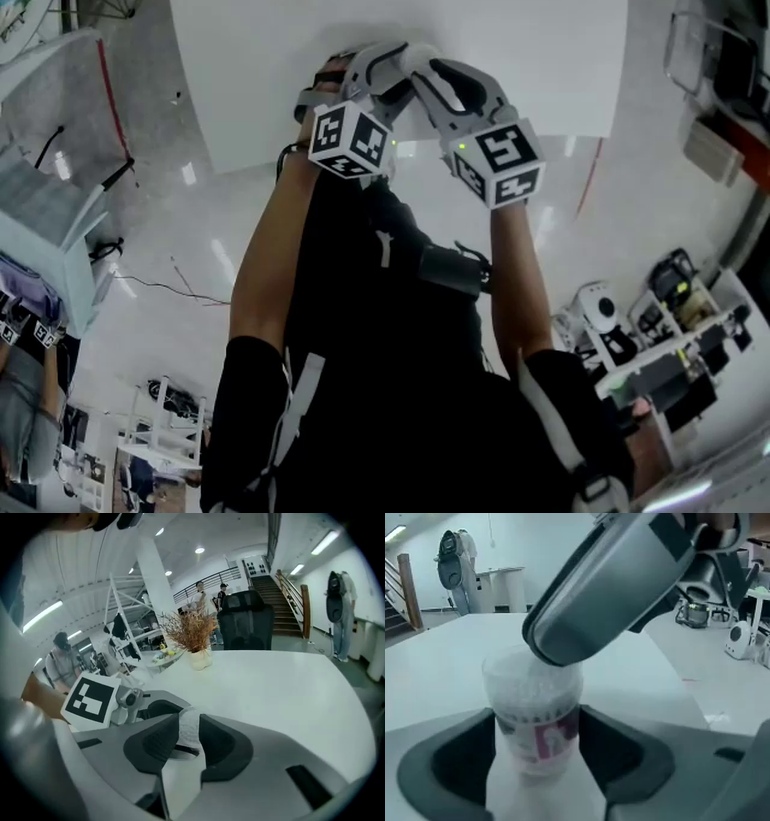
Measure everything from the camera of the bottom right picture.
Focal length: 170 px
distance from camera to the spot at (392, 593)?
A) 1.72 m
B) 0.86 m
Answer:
A
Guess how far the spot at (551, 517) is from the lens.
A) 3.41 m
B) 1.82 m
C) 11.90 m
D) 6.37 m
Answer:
B
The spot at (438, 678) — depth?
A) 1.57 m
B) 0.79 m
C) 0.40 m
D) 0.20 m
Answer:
D
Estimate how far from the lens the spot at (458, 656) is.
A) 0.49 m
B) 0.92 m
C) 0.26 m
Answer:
C
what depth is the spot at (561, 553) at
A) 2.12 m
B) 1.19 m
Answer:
A
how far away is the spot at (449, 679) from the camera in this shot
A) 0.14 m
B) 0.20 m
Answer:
B
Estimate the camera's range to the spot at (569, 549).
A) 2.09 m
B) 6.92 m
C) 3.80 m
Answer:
A
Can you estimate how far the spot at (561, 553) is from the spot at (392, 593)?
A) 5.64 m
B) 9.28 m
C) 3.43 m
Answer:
C
